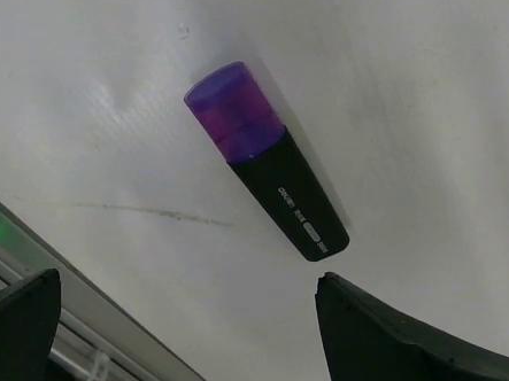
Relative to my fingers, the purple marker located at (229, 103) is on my right.
